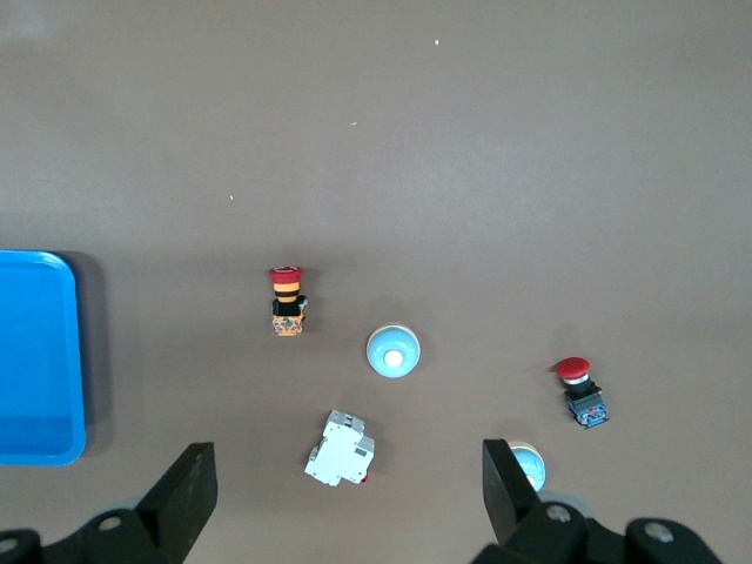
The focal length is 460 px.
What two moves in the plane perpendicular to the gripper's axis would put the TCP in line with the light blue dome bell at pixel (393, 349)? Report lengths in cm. Right: 3.0 centimeters / down: 5.6 centimeters.
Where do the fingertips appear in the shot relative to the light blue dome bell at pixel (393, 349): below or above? Below.
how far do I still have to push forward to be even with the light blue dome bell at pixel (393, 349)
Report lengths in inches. Approximately 13.9 inches.
